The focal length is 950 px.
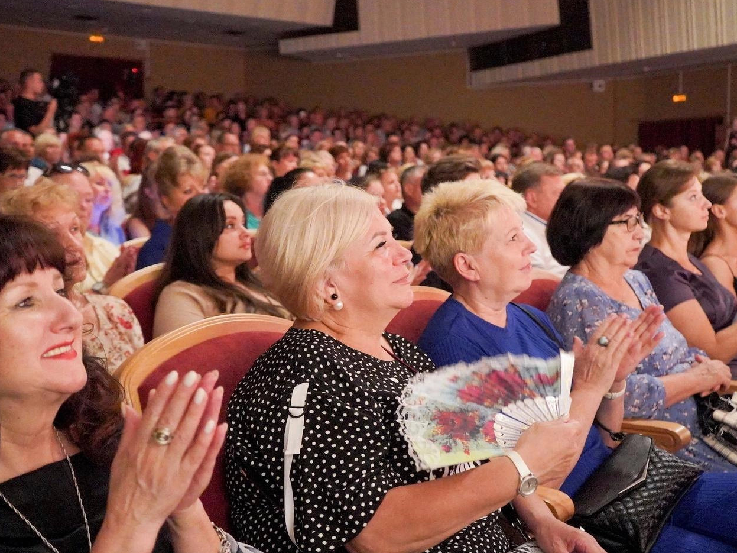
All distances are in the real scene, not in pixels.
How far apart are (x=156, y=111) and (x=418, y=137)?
3.82 m

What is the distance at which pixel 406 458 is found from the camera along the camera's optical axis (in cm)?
148

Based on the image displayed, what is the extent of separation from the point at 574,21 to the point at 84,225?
10.9m

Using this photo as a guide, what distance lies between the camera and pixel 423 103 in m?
16.2

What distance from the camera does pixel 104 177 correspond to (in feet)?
15.5

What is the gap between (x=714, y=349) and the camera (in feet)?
9.04

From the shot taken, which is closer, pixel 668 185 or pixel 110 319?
pixel 110 319

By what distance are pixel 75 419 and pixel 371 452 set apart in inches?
16.7

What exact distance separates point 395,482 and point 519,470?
0.19 m

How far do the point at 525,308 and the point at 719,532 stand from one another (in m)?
0.65

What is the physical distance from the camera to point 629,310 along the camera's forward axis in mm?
2407

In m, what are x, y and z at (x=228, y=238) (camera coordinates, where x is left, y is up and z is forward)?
(0.40, 0.11, 2.68)

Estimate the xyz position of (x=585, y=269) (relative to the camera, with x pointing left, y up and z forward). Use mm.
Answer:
(-564, 18, 2461)

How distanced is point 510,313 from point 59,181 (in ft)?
6.26

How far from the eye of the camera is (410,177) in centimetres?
496

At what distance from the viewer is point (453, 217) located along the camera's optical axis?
83.2 inches

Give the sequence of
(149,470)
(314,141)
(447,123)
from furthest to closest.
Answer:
(447,123), (314,141), (149,470)

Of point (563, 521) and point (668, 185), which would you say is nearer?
point (563, 521)

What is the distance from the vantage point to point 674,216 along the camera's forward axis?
295 cm

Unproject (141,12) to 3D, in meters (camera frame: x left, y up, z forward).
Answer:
(3.24, 3.77, 13.52)

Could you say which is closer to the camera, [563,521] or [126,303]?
[563,521]

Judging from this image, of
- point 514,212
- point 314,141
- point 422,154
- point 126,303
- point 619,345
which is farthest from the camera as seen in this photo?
point 314,141

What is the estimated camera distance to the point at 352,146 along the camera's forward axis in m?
9.89
